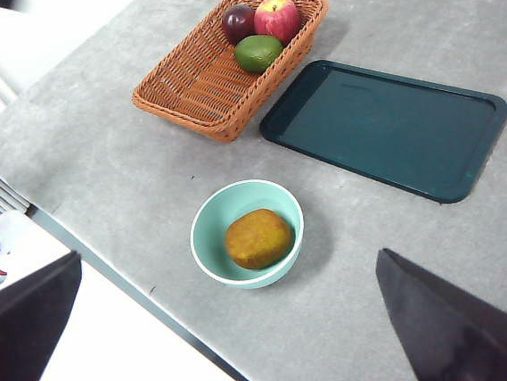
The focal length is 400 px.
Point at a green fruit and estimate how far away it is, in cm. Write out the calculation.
Location: (256, 51)
Endpoints: (241, 66), (272, 36)
Span in the image = sqrt((272 - 241)^2 + (66 - 36)^2) = 43 px
Real span: about 6.2 cm
Distance from the camera = focal length * real span / span in the image = 400 * 6.2 / 43 = 57.7 cm
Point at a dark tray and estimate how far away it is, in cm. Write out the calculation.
Location: (416, 136)
Endpoints: (288, 87), (486, 155)
Span in the image = sqrt((486 - 288)^2 + (155 - 87)^2) = 209 px
Real span: about 26.6 cm
Distance from the camera = focal length * real span / span in the image = 400 * 26.6 / 209 = 50.9 cm
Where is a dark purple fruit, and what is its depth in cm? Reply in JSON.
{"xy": [238, 26], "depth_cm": 62.9}
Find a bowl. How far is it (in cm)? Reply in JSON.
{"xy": [238, 198], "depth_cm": 45.7}
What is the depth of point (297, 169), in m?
0.504
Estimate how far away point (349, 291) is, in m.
0.396
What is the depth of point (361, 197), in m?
0.455
